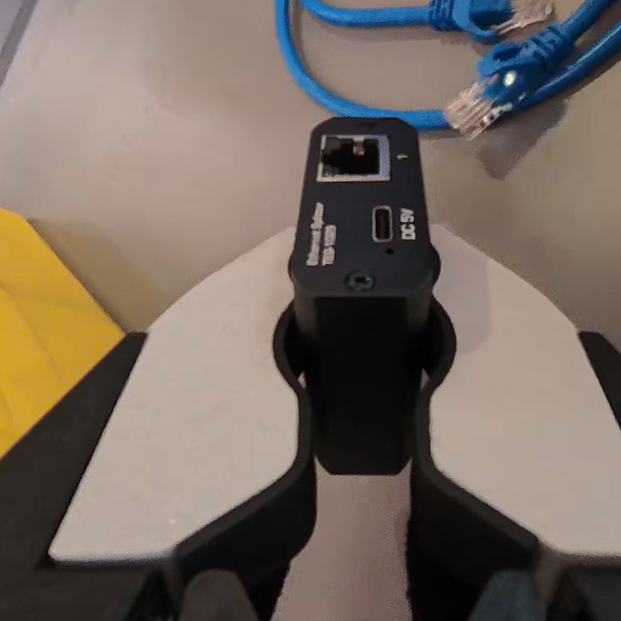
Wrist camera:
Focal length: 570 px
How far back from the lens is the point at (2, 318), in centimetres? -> Roughly 23.3 centimetres from the viewpoint.
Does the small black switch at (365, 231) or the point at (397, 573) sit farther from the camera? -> Probably the point at (397, 573).
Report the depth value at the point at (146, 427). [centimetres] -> 8.1 centimetres from the camera.
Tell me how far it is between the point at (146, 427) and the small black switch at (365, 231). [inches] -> Roughly 1.7 inches in a straight line.
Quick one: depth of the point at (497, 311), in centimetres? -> Maybe 9.6 centimetres.
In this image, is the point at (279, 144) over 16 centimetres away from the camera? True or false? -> True
